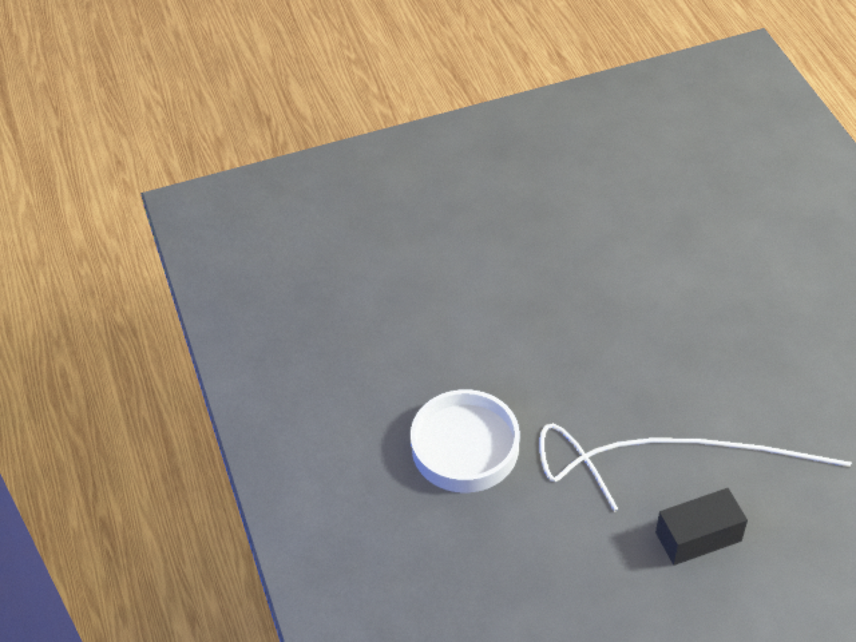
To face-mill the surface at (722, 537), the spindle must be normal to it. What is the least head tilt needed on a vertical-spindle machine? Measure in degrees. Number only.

90

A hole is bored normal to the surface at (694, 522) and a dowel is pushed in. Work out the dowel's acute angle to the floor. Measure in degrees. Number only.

90

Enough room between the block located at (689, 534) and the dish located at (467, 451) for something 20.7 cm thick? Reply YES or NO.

NO

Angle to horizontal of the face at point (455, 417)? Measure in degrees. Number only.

0

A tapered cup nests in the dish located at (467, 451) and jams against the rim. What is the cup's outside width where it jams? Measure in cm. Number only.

6.9

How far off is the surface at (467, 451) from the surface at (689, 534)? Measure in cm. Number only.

16.7

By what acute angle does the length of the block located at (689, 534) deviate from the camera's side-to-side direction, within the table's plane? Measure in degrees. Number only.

20

